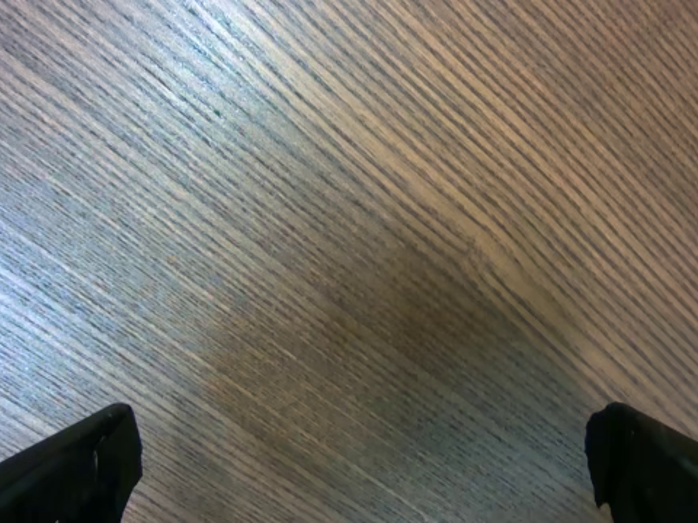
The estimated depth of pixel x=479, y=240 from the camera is 12.0 cm.
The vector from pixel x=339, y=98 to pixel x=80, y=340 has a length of 8.8 cm.
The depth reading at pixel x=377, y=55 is 11.4 cm.
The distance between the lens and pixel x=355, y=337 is 12.2 cm.
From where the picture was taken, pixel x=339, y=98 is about 11.5 cm away.
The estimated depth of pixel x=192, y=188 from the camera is 11.7 cm.
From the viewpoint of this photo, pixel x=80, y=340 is 12.0 cm away.
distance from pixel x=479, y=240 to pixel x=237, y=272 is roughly 6.1 cm
